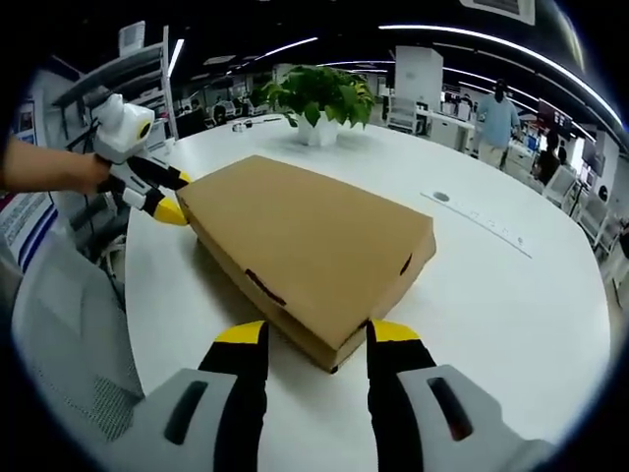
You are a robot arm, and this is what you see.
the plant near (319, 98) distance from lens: 528 millimeters
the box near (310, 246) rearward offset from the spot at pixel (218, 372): 88 millimeters
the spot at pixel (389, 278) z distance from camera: 125 millimeters
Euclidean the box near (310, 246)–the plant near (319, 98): 558 millimeters
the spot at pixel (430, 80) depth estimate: 3549 millimeters
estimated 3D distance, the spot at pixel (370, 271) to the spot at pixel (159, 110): 4158 millimeters
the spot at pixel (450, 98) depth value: 3903 millimeters
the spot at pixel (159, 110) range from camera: 2372 millimeters
